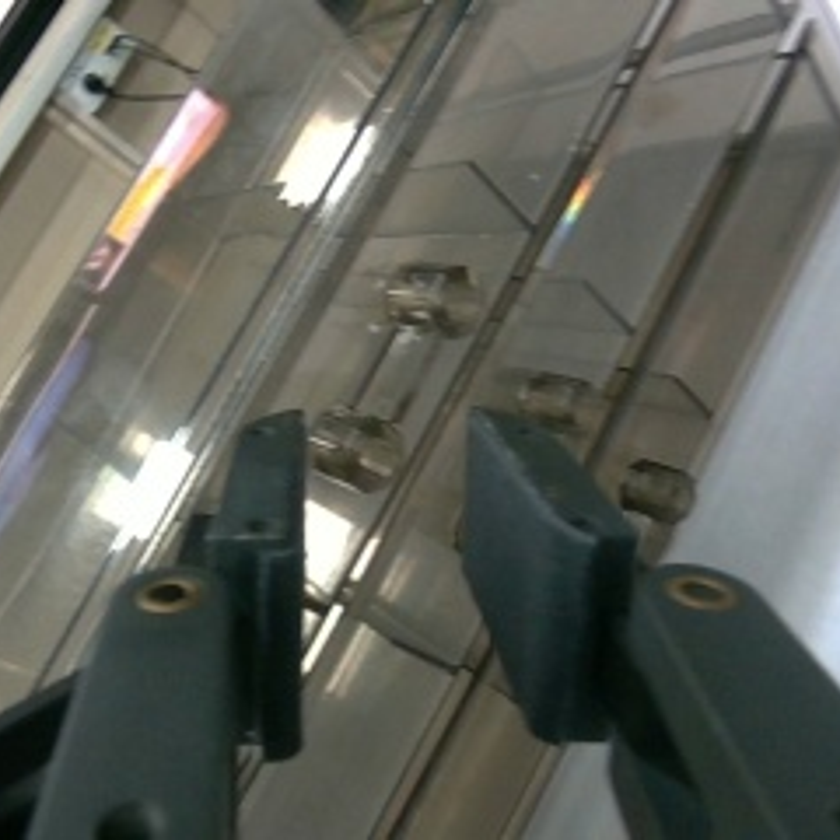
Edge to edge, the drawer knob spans 1 centimetre.
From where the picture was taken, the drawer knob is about 10 centimetres away.
